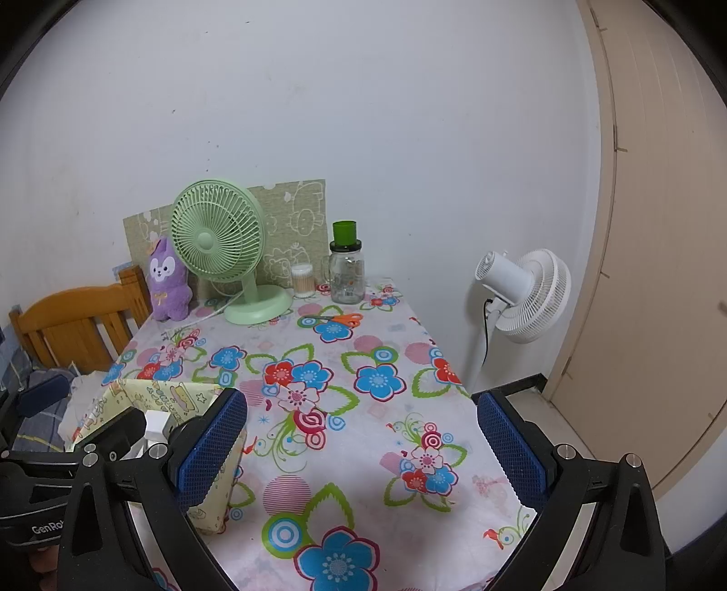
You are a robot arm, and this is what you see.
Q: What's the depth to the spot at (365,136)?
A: 59.5 cm
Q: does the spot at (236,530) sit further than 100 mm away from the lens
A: Yes
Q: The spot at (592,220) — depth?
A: 81.2 cm
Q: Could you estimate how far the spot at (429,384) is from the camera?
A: 41.5 cm
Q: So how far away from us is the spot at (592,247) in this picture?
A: 82.3 cm
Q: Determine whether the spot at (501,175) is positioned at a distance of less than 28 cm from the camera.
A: No
